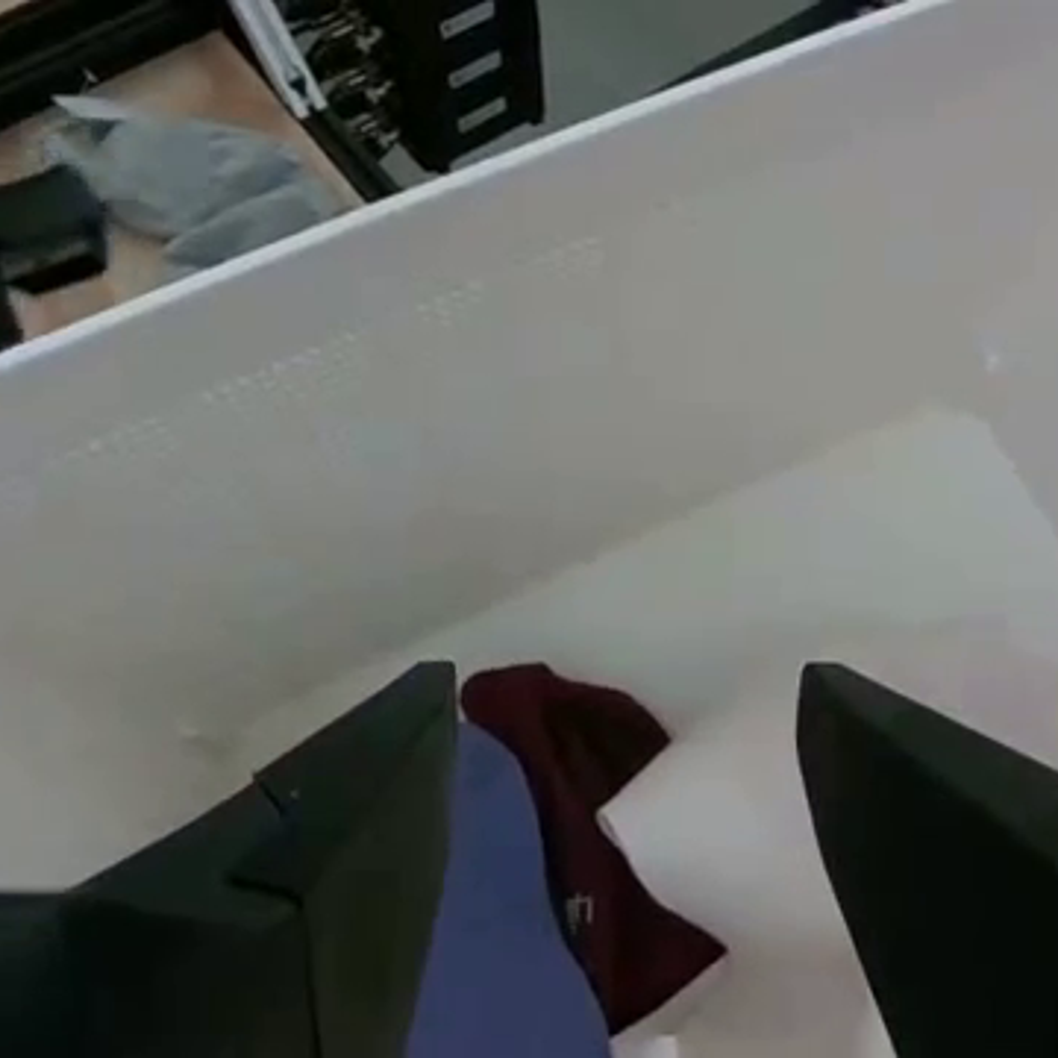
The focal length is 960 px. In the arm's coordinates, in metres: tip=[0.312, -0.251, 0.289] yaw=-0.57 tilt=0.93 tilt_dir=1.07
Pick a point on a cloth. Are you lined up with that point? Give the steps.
Cloth: pixel (580, 736)
Where the gripper would land if lowered vertically: (644, 975)
Error right in the image ≈ -0.018 m
Error up in the image ≈ 0.074 m
Image right, in the arm's axes = (cos(yaw), sin(yaw)) = (cos(-0.57), sin(-0.57)) = (0.842, -0.540)
Image up, in the arm's axes = (-sin(yaw), cos(yaw)) = (0.540, 0.842)
Move = error right * image right + error up * image up = -0.018 * (0.842, -0.540) + 0.074 * (0.540, 0.842) = (0.025, 0.072) m
Target = tip + move = (0.312, -0.251) + (0.025, 0.072) = (0.337, -0.179) m
Length of the move = sqrt(0.025^2 + 0.072^2) = 0.076 m
Lined up (within 0.02 m)? 0.076 >= 0.02, so no
